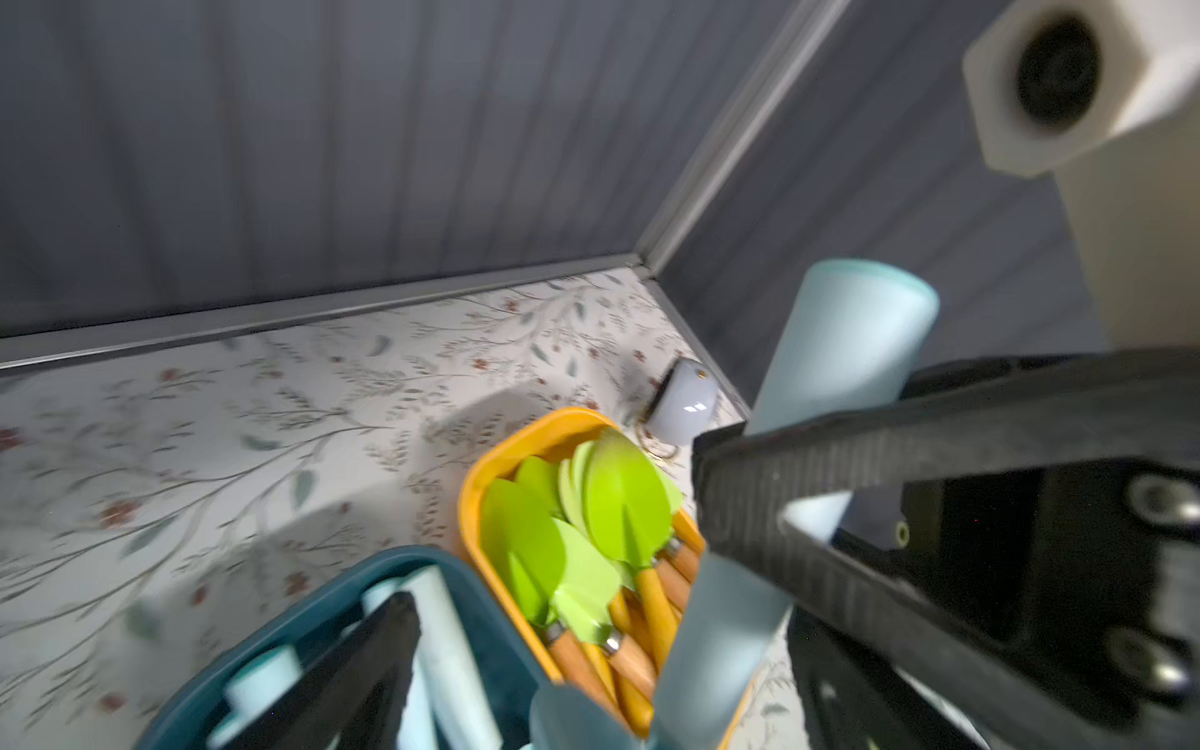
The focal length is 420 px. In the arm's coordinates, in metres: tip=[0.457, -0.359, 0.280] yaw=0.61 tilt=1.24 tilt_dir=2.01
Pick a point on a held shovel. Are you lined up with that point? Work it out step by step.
Held shovel: pixel (837, 350)
Where the gripper would land if it went straight down: (434, 704)
Error right in the picture ~ 0.012 m
Error up in the picture ~ 0.024 m
Picture right, in the arm's axes = (cos(yaw), sin(yaw)) = (cos(0.61), sin(0.61)) = (0.820, 0.573)
Picture up, in the arm's axes = (-sin(yaw), cos(yaw)) = (-0.573, 0.820)
Move = error right * picture right + error up * picture up = 0.012 * (0.820, 0.573) + 0.024 * (-0.573, 0.820) = (-0.004, 0.027) m
Target = tip + move = (0.457, -0.359) + (-0.004, 0.027) = (0.453, -0.332) m
Length of the move = sqrt((-0.004)**2 + 0.027**2) = 0.027 m
Lined up (within 0.02 m)? 0.027 >= 0.02, so no
